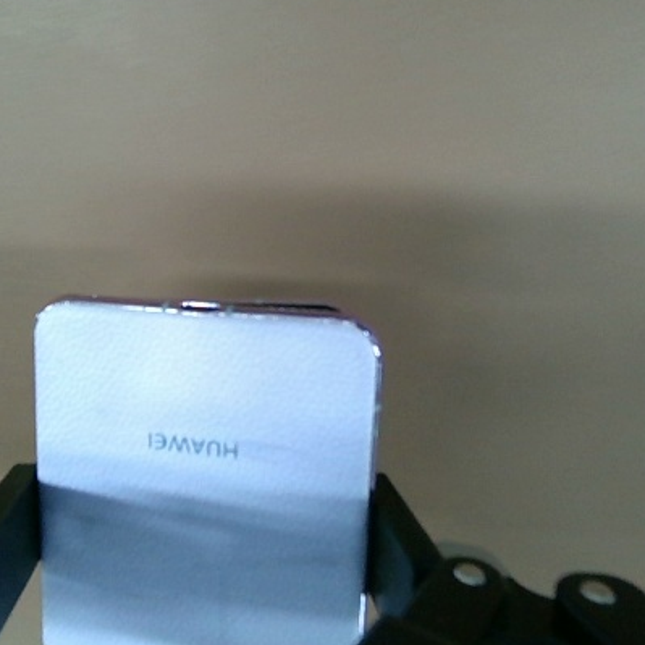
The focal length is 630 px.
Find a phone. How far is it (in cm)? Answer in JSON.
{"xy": [207, 430], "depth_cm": 12.8}
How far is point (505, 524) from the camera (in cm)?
24.8
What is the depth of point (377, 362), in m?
0.122
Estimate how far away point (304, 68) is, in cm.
20.9
